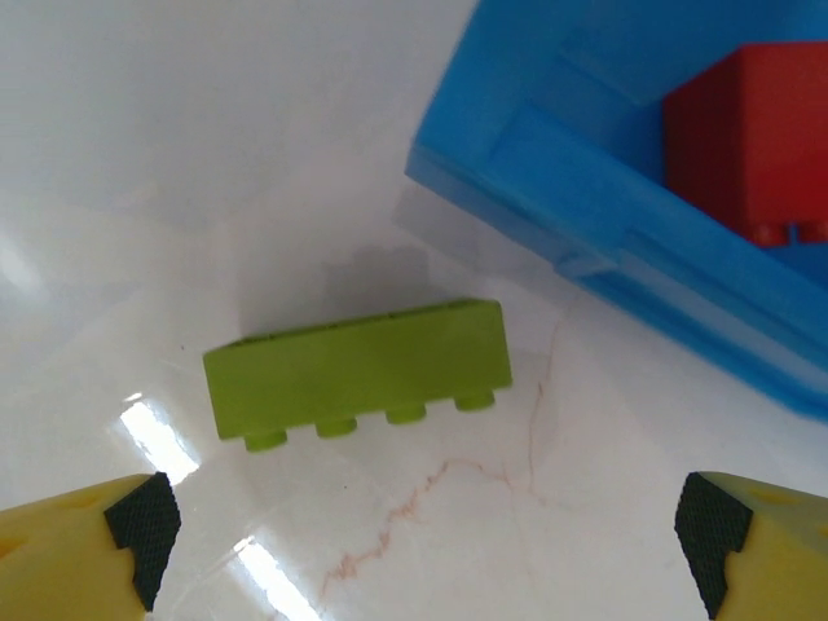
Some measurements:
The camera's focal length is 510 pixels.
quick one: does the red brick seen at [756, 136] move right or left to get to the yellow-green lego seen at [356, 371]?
Left.
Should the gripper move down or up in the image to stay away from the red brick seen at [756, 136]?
Down.
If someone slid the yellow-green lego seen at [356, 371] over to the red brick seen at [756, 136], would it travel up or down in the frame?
Up.
